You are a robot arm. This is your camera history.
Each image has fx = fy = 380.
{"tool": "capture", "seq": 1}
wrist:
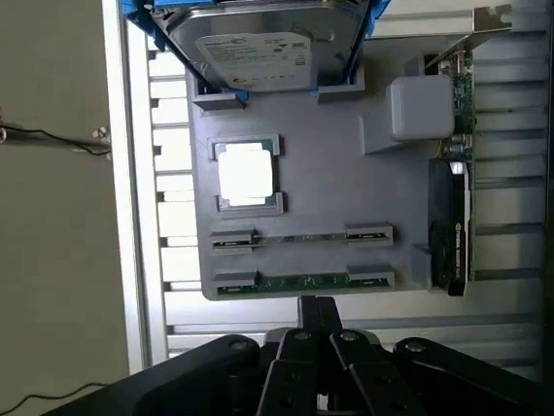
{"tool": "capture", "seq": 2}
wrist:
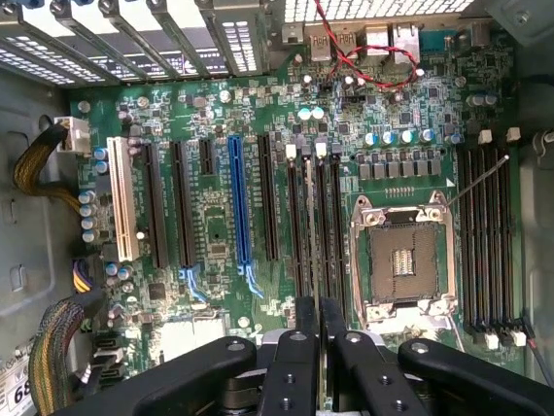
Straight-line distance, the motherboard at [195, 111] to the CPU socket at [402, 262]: 188 mm.
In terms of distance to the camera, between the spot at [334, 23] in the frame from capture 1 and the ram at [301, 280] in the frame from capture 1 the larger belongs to the ram at [301, 280] in the frame from capture 1.
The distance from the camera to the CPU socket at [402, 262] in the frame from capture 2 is 282 mm.
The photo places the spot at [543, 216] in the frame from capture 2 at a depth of 261 mm.
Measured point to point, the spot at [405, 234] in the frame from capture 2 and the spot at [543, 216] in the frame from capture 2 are 95 mm apart.
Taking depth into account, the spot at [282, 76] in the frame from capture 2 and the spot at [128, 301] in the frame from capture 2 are 200 mm apart.
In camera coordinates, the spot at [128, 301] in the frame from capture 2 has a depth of 286 mm.
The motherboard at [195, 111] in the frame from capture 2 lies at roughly 276 mm from the camera.
